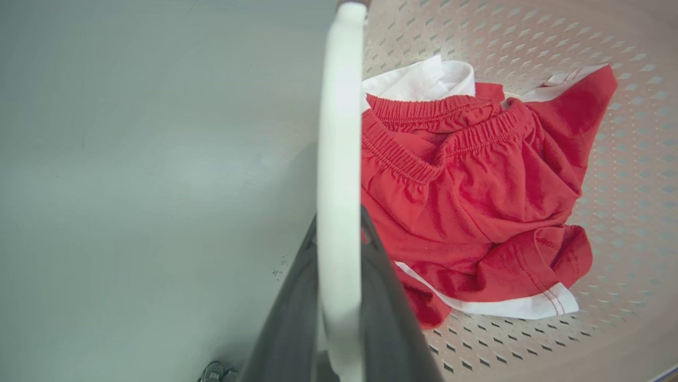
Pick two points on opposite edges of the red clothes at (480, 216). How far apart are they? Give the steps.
Actual size ≈ 19.0 cm
Opposite edges: (475, 313), (489, 83)
Size in the image = √((489 - 475)² + (313 - 83)²) = 230 px
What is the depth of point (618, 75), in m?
0.19
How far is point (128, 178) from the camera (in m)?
0.20
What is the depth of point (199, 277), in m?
0.22
